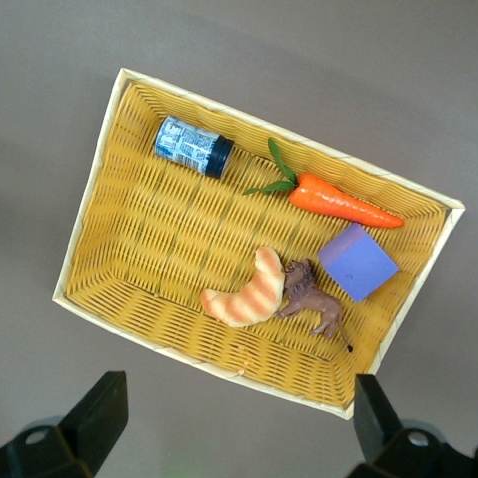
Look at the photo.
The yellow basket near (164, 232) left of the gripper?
Yes

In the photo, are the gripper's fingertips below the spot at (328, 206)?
Yes

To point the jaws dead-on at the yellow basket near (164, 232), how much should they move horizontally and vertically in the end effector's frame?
Left by 4.8 inches, then up by 1.3 inches

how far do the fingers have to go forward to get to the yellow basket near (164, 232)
13.3 inches

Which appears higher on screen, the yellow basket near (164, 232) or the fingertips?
The yellow basket near (164, 232)

